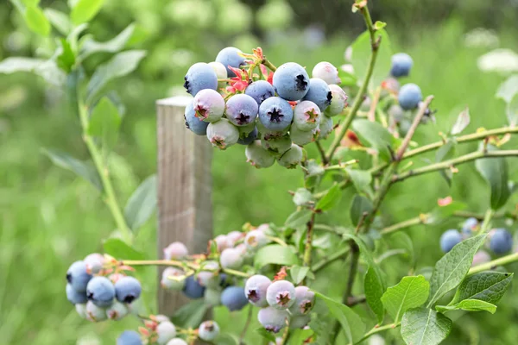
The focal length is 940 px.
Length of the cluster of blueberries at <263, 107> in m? Judging from the image, the cluster of blueberries at <263, 107> is about 0.064 metres long.
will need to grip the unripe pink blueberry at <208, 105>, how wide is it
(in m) For the unripe pink blueberry at <208, 105>, the width is 0.013 metres.
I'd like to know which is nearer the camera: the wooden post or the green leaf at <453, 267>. Depth-wise, of the wooden post and the green leaf at <453, 267>, the nearer is the green leaf.
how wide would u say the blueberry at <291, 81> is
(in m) To grasp the blueberry at <291, 81>, the gripper must open about 0.016 metres.
